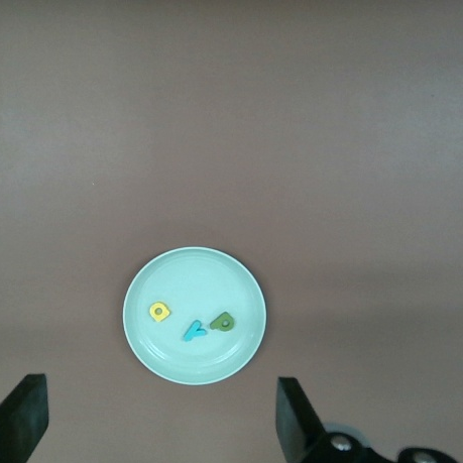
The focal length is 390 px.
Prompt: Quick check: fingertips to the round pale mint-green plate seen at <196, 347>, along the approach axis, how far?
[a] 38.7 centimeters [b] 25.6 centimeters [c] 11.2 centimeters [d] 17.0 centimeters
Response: [a]

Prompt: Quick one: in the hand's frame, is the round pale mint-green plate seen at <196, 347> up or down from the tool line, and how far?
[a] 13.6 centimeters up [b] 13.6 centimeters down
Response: [b]

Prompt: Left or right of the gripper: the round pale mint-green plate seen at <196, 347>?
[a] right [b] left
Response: [a]

